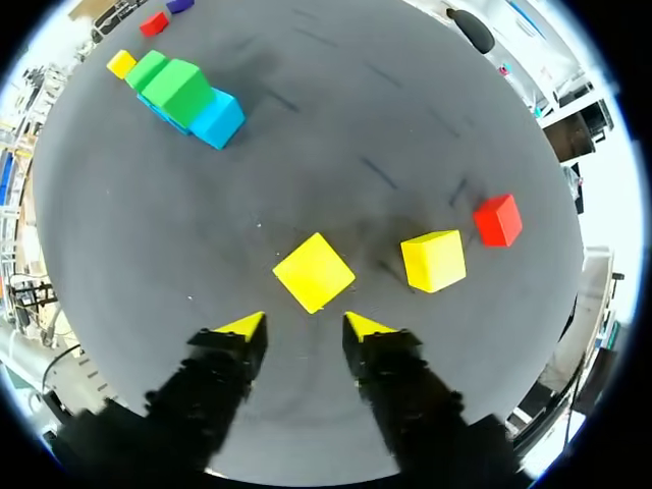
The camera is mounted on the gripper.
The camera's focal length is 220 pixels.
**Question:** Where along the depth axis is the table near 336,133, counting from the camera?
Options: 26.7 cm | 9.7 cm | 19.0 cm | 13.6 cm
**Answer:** 13.6 cm

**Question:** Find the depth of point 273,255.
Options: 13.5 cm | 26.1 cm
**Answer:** 13.5 cm

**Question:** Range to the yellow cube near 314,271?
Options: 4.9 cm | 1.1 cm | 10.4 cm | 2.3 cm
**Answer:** 10.4 cm

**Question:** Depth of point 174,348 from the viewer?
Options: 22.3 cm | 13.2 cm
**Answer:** 13.2 cm

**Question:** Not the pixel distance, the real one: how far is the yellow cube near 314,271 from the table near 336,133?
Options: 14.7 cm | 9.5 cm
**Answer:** 9.5 cm

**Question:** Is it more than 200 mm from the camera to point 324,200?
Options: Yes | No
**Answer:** No

